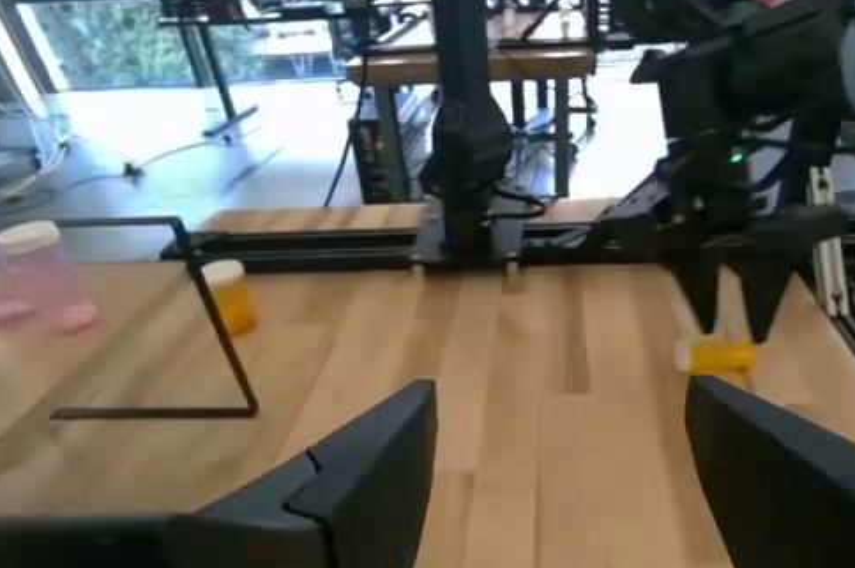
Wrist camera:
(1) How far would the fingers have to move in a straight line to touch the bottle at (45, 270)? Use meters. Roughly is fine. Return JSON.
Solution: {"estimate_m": 0.34}
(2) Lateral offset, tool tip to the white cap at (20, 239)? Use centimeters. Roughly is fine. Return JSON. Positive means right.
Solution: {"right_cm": -27}
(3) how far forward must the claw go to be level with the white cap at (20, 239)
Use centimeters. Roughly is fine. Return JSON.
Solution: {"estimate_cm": 20}
